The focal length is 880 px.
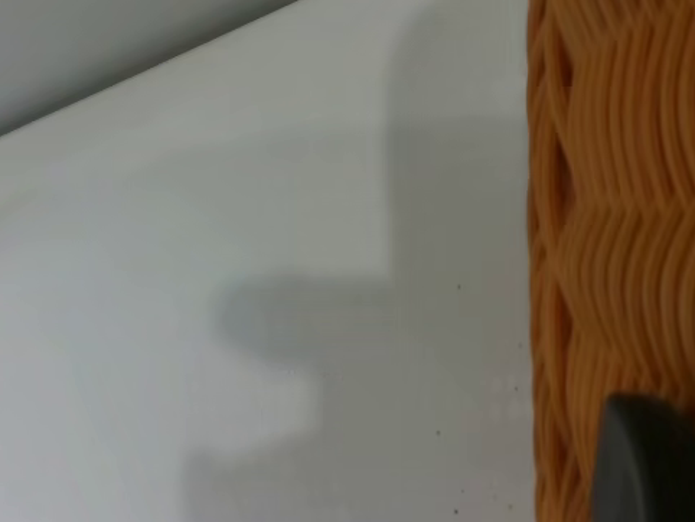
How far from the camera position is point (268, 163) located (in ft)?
1.163

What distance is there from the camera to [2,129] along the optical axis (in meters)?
0.372

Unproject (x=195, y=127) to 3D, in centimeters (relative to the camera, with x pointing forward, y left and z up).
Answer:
(35.9, 6.2, 5.4)

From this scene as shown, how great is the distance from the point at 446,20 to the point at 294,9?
6.3 cm

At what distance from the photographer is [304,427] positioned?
0.334m

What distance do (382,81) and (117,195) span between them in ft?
0.382

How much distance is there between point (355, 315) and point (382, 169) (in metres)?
0.060

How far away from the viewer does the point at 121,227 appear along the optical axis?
1.153ft

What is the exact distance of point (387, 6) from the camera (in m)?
0.367

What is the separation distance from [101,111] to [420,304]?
152 millimetres

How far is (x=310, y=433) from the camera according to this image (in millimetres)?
333

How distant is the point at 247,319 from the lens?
1.122 feet

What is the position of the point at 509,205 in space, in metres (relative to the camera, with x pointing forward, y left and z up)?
(0.346, -0.064, 0.022)

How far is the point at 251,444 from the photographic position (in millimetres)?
333

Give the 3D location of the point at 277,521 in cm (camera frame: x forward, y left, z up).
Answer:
(32.9, 2.6, -9.7)

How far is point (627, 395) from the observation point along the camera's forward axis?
128 mm

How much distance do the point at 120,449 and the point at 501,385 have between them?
0.477 feet

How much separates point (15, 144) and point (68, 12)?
6.0 centimetres
